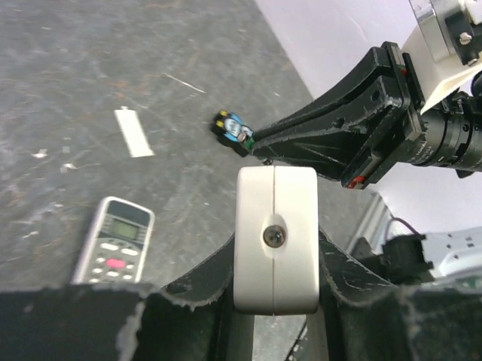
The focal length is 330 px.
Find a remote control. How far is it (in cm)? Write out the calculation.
Location: (116, 244)
Edges: (86, 237), (145, 257)
Size in the image = √((145 - 86)² + (257 - 237)²) = 62 px
Physical size ≈ 5.5 cm
Depth = focal length × physical size / size in the image = 330 × 5.5 / 62 = 29.3 cm
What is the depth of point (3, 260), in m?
0.253
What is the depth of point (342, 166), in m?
0.269
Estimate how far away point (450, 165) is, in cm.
26.0
